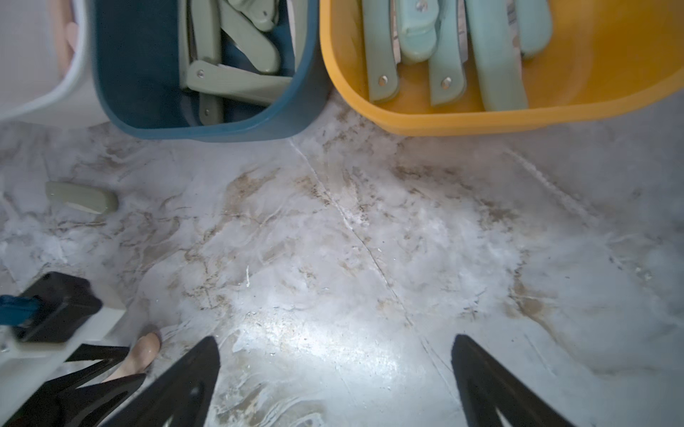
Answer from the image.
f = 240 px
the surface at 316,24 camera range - 0.12 metres
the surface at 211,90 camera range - 0.19 metres
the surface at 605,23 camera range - 0.14 metres
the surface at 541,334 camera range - 0.16 metres
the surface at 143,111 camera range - 0.18 metres
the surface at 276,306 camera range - 0.21 metres
